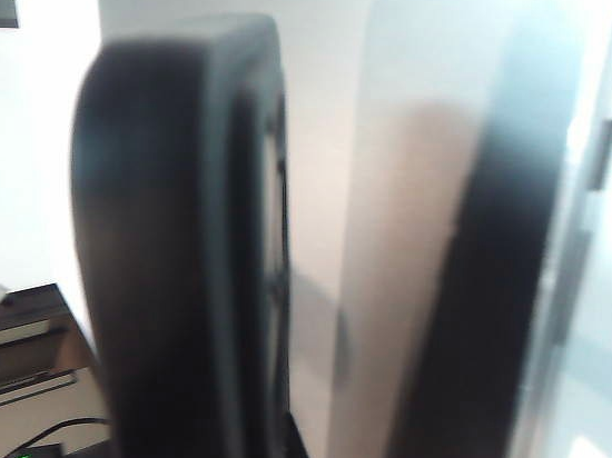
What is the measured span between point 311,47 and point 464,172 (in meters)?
0.065

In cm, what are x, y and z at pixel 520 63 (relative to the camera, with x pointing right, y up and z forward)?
(4.1, 3.2, 9.8)

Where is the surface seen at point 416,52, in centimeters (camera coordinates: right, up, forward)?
(2.6, 4.1, 11.9)

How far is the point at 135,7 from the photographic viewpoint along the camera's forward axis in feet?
0.880

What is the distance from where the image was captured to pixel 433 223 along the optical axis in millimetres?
126

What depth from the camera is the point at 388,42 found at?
0.412ft

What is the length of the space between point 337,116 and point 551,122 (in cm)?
6.4

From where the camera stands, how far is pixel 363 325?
0.156 metres

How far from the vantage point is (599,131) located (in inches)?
3.61

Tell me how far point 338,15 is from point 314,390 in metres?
0.128

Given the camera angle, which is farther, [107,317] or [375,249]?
[375,249]

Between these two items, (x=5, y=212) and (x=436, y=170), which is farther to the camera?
(x=5, y=212)

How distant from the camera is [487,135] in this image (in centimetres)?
10.8

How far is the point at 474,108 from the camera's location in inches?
4.28

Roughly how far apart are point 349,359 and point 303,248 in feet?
0.132

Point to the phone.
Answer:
[183, 264]

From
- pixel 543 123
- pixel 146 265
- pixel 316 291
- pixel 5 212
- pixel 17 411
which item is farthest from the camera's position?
pixel 17 411

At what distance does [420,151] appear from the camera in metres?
0.124
